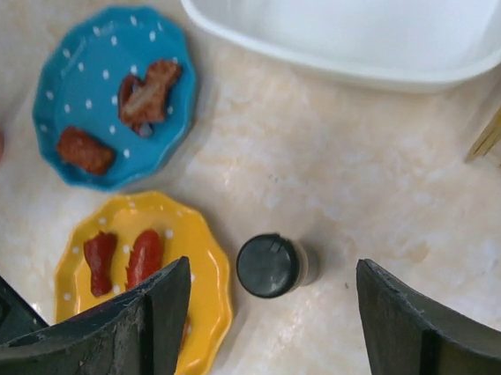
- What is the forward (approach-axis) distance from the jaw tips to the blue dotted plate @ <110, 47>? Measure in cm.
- Still 32.2 cm.
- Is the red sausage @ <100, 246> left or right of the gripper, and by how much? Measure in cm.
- Maybe 17.3 cm left.
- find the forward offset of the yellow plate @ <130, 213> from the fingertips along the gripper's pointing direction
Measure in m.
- Still 0.166 m.
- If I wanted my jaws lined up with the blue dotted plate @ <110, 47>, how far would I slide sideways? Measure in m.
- That's 0.183 m left.
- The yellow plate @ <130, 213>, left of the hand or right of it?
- Left, that's it.
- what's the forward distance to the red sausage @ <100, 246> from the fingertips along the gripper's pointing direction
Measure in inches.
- 5.2 in or so.
